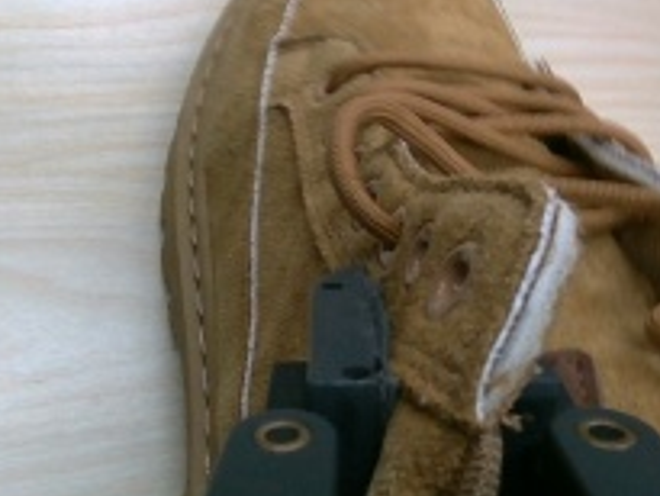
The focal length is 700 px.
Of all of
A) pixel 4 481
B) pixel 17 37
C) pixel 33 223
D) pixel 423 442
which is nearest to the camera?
pixel 423 442

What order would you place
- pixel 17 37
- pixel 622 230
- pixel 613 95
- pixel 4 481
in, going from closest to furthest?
pixel 622 230 → pixel 4 481 → pixel 17 37 → pixel 613 95

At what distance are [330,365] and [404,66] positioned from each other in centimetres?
10.4

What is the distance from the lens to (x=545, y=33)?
1.014 ft

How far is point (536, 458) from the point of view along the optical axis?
0.245 ft

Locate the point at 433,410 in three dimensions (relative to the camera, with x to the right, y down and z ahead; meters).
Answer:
(0.012, 0.019, 0.079)

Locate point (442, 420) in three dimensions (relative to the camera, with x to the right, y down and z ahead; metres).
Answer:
(0.013, 0.020, 0.078)

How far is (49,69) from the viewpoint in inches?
8.96

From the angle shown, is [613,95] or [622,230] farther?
[613,95]

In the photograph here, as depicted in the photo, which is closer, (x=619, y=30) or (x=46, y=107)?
(x=46, y=107)

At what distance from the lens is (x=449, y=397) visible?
0.258 feet

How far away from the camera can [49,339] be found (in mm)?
192

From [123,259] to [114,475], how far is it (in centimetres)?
6.2

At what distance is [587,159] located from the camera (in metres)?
0.153

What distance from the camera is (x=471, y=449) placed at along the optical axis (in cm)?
7.6

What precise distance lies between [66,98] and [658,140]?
239mm

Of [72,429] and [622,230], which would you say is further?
[72,429]

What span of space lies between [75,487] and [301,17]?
0.440ft

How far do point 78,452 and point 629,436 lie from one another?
0.152 meters

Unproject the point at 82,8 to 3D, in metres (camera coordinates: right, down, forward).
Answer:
(-0.084, -0.081, 0.241)

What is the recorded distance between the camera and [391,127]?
0.153 meters

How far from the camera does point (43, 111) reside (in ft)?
0.722
